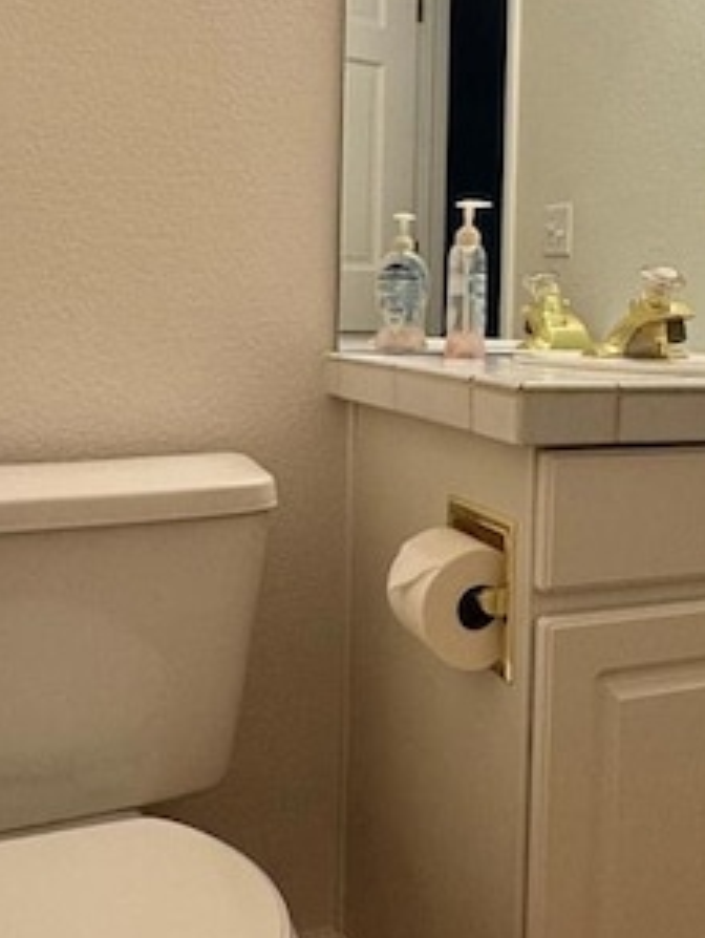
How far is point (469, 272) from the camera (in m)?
1.448
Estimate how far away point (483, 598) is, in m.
1.092
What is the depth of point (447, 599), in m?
1.078
